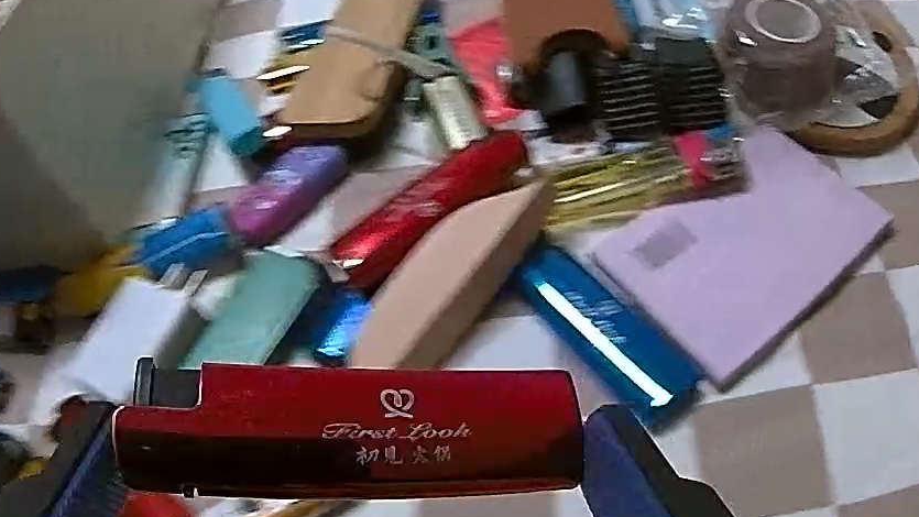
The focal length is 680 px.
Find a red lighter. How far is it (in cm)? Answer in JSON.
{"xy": [349, 430], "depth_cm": 10.6}
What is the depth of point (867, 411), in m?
0.151
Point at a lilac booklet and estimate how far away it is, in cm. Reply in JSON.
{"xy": [744, 262], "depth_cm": 19.3}
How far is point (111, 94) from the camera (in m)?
0.278
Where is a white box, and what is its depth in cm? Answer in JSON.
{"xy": [44, 123], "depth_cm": 23.6}
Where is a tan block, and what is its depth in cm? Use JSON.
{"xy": [448, 284], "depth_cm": 20.8}
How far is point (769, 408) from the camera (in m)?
0.165
